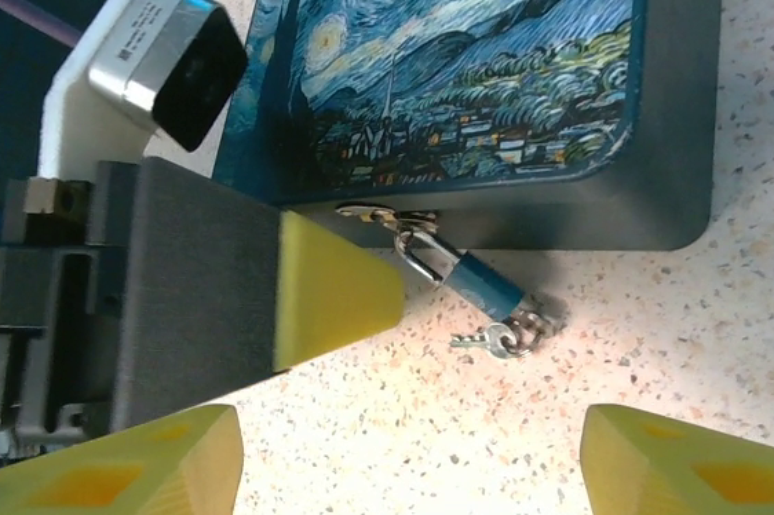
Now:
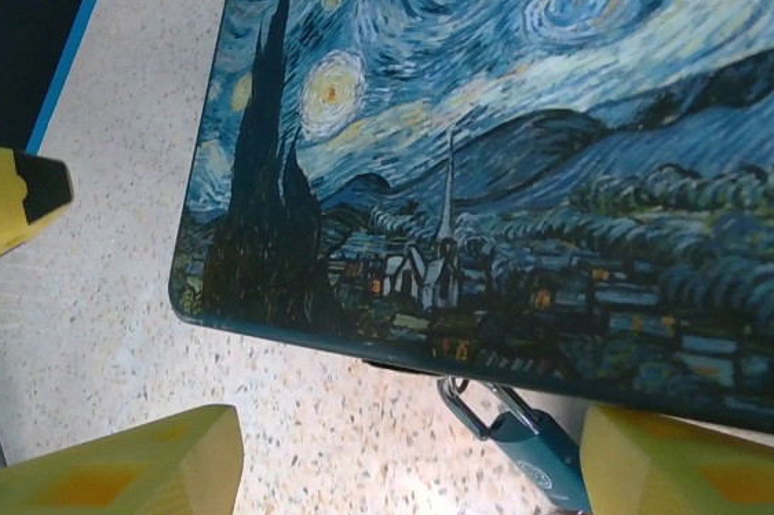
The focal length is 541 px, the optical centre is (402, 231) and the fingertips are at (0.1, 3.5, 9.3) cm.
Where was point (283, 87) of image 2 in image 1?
[295, 42]
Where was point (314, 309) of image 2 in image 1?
[305, 177]
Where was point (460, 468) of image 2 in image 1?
[426, 315]
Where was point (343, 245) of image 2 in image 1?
[326, 134]
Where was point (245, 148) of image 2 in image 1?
[267, 86]
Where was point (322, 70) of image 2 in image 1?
[321, 28]
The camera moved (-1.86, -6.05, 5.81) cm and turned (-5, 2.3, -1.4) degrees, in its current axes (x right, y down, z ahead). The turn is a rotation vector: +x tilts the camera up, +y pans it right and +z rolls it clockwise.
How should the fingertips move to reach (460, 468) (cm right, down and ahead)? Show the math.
Same point in image 1: (426, 315)
Lens distortion: small
Corrected for the turn = (426, 315) rotated by (5, -2.3, 1.4) degrees = (403, 267)
Parallax in y = 267 - 468 = -201 px
Pixels from centre = 267 - 231 = 36 px
Depth = (focal length * move down - pixels from centre * move ahead) / parallax = (541 * (-6.05) - 36 * 5.81) / (-201) = (-3273.05 - 209.16) / (-201) = -3482.21 / (-201) = 17.3 cm
Right of the camera = (x - centre x) * depth / focal length = (460 - 402) * 17.3 / 541 = 1.9 cm
Down from the camera = (y - centre y) * depth / focal length = (468 - 231) * 17.3 / 541 = 7.6 cm
Offset = (right, down, depth) - fingertips = (1.9, 7.6, 17.3) - (0.1, 3.5, 9.3) = (1.8, 4.1, 8.0) cm
Between the fingers? no
